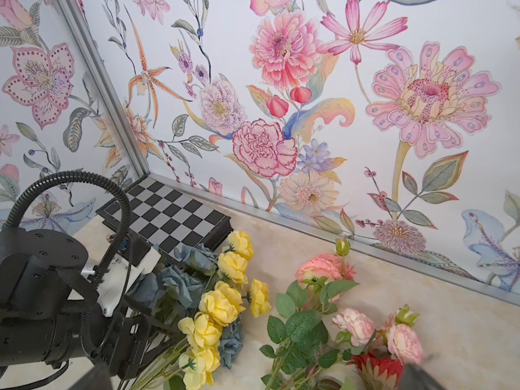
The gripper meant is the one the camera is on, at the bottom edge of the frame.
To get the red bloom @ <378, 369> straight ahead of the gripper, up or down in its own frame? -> Down.
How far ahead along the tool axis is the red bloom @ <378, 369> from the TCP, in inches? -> 8.0 inches.
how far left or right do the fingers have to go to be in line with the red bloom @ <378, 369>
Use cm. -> Right: 16.0 centimetres.
